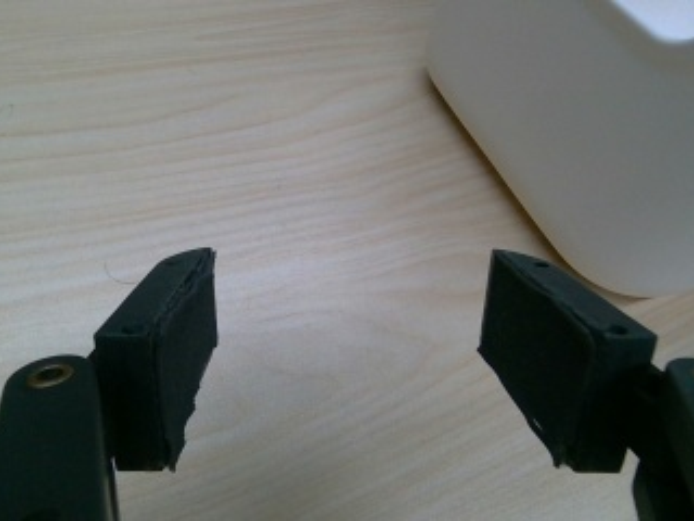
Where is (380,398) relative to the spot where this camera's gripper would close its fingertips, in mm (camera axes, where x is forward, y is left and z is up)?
(41, -10, -37)

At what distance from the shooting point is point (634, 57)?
0.140m

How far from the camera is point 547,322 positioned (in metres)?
0.082

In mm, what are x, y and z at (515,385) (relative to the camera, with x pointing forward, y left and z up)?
(92, -32, -24)

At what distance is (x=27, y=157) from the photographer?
17.8 centimetres

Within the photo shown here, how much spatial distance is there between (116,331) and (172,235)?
111 mm

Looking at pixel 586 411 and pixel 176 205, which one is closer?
pixel 586 411

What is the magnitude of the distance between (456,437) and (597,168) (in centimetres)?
10.1

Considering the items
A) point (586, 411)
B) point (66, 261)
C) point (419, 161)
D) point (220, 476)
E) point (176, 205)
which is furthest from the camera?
point (419, 161)

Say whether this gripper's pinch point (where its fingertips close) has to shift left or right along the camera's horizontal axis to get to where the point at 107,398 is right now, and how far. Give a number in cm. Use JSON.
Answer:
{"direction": "left", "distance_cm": 3.7}

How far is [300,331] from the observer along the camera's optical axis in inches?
6.37

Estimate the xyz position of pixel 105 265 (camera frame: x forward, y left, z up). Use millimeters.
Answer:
(160, 86, -2)

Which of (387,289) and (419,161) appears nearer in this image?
(387,289)

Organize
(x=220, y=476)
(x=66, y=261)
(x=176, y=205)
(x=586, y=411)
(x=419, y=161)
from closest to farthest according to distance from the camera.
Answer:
(x=586, y=411)
(x=220, y=476)
(x=66, y=261)
(x=176, y=205)
(x=419, y=161)

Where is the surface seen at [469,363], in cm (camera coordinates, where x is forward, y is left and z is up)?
(16.8, -4.2, -3.6)

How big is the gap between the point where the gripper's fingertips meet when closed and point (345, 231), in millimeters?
77

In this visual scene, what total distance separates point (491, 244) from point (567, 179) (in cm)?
3.8

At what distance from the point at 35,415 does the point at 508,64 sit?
0.190 m

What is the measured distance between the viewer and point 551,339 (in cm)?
8.1

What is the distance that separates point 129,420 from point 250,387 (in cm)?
8.1

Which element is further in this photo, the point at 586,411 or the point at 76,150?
the point at 76,150

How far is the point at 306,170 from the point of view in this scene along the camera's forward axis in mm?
201

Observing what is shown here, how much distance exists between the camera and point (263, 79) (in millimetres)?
228

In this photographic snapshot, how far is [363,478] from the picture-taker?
0.141 meters

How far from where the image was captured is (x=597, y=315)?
0.077 m

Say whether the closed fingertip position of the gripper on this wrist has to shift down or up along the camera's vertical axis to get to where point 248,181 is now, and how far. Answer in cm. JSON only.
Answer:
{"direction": "up", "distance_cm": 4.0}

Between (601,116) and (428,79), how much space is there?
0.115m
